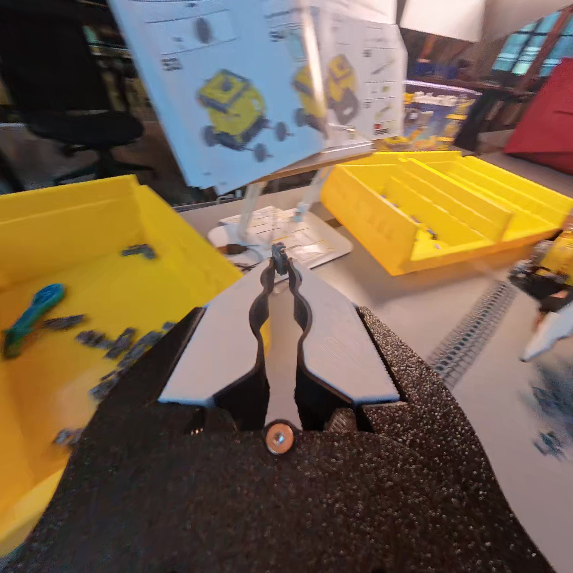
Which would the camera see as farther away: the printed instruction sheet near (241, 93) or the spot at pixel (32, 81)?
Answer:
The spot at pixel (32, 81).
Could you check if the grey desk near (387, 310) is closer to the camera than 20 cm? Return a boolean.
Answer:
False
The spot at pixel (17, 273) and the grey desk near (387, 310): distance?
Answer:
48.3 cm.
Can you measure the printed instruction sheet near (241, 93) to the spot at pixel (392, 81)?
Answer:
26.2 cm.
